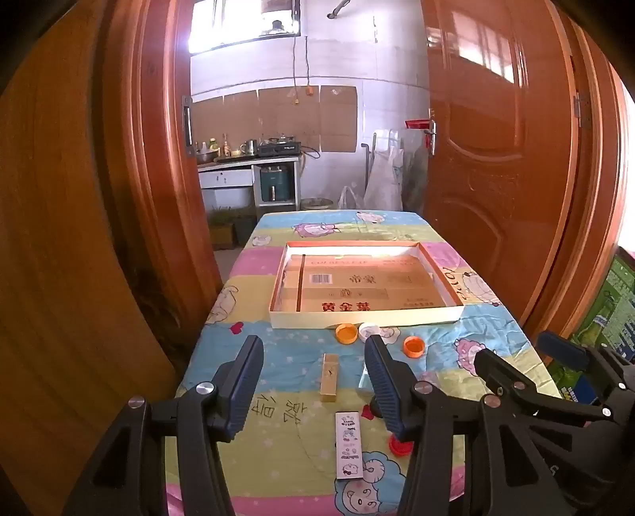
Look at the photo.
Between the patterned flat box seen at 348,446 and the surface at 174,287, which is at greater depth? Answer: surface at 174,287
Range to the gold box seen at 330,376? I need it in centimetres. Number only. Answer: 26.5
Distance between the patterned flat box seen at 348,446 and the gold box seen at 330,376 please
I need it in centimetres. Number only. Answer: 8.7
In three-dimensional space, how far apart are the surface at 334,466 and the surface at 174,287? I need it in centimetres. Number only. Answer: 30.1
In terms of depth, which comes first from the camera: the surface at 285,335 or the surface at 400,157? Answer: surface at 285,335
